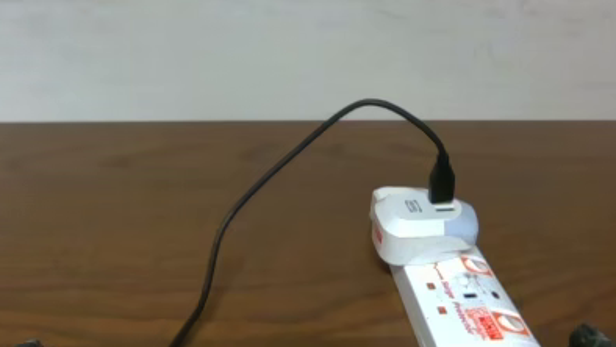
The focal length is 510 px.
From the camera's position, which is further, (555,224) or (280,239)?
(555,224)

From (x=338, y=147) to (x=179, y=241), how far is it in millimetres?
229

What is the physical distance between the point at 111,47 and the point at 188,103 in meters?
0.104

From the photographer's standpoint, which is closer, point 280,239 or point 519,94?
point 280,239

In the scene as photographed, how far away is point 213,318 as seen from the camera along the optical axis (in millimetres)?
326

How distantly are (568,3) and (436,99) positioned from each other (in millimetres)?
180

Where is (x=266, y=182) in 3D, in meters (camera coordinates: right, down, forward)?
(-0.040, 0.009, 0.489)

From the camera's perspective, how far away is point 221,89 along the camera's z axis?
0.604 metres

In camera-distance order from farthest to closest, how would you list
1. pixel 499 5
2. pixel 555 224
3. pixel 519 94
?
1. pixel 519 94
2. pixel 499 5
3. pixel 555 224

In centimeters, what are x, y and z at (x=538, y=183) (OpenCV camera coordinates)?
(22.8, 1.0, 50.6)

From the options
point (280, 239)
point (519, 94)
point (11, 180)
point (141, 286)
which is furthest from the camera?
point (519, 94)

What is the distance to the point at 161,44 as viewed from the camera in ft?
1.878

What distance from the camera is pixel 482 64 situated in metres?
0.625

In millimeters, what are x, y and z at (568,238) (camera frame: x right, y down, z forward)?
(217, 54, 425)

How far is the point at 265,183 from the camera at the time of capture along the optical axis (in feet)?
1.594

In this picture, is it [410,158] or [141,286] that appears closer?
[141,286]

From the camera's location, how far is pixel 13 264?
36.5 cm

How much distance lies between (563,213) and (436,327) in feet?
0.763

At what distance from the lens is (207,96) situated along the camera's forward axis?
606mm

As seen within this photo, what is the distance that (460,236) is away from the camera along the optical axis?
0.341m

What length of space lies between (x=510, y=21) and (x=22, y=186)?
21.84 inches

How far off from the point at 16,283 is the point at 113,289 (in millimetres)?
71

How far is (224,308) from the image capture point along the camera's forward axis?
0.334 meters
